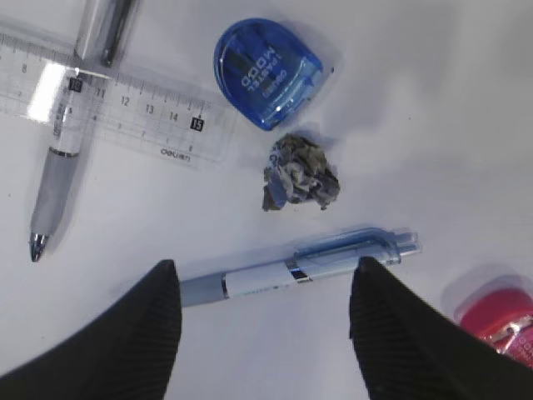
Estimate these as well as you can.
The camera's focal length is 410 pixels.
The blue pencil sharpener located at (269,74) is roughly 4 cm across.
